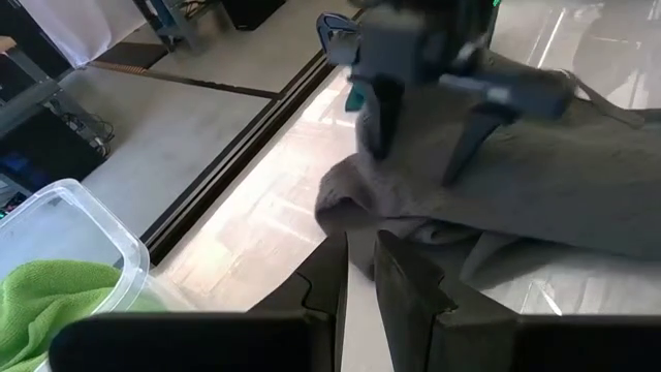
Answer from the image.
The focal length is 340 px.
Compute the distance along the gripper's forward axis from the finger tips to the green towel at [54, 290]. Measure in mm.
135 mm.
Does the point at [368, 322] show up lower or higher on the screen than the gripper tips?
Lower.
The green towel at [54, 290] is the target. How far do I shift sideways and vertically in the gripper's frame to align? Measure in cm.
24.5 cm left, then 12.0 cm down.
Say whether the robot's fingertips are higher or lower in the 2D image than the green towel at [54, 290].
Higher.
